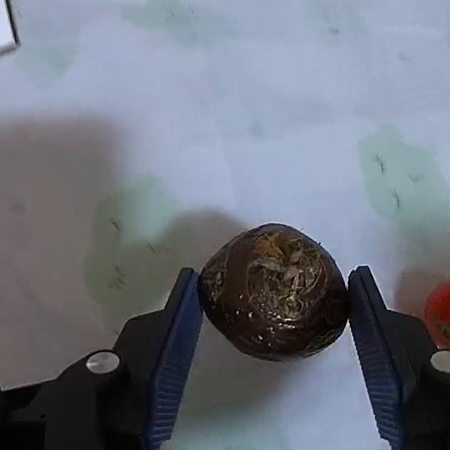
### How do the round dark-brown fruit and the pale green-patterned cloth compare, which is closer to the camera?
The round dark-brown fruit is closest.

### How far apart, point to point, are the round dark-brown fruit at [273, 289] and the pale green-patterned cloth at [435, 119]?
~6.5 inches

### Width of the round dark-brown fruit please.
It measures about 1.5 inches.

